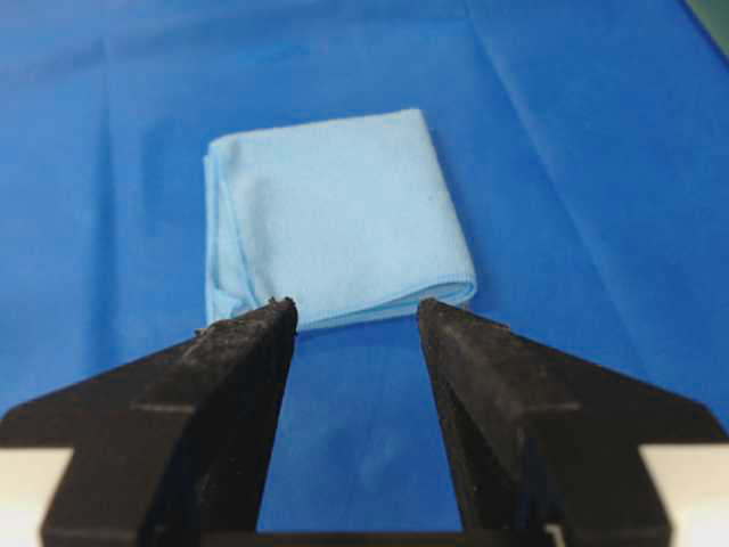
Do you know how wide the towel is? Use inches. 5.8 inches
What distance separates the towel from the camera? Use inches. 17.3 inches
